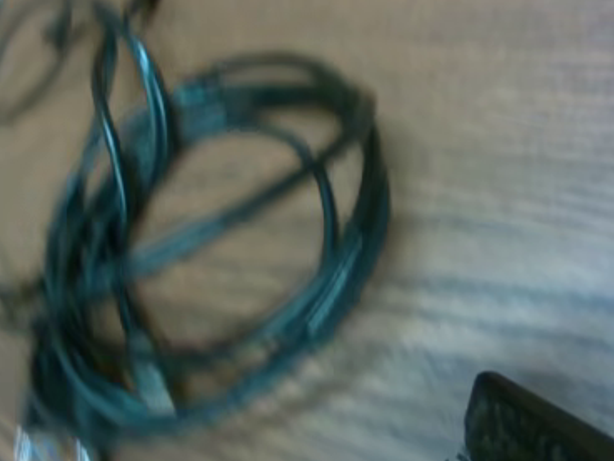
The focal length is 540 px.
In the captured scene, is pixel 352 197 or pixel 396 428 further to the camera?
pixel 352 197

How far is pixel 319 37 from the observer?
0.690 ft

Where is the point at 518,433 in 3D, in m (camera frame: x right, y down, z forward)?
(0.031, 0.030, 0.087)

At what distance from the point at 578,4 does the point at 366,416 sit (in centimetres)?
14.0

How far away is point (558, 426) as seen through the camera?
8.0 cm

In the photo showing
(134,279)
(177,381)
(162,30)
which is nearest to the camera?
(177,381)

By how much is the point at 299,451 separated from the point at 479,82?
4.95 inches

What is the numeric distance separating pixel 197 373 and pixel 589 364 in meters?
0.111

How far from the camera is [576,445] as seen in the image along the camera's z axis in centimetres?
7.6

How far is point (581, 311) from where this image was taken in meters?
0.148

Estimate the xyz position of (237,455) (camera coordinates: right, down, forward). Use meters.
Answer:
(-0.021, 0.068, 0.166)

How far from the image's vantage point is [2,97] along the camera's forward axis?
28.0cm

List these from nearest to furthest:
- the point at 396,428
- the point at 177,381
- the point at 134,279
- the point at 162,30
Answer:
the point at 396,428, the point at 177,381, the point at 134,279, the point at 162,30

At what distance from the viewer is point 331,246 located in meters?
0.175

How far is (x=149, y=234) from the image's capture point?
0.681 ft

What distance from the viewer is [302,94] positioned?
0.661ft

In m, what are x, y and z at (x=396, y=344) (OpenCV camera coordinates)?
(0.024, 0.032, 0.161)

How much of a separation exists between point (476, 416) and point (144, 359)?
4.69 inches

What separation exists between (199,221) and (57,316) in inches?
2.54

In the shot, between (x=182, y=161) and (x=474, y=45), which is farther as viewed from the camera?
(x=182, y=161)

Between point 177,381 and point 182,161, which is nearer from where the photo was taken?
point 177,381

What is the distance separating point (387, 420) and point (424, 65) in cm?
11.4

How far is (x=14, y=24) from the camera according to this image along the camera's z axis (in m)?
0.303
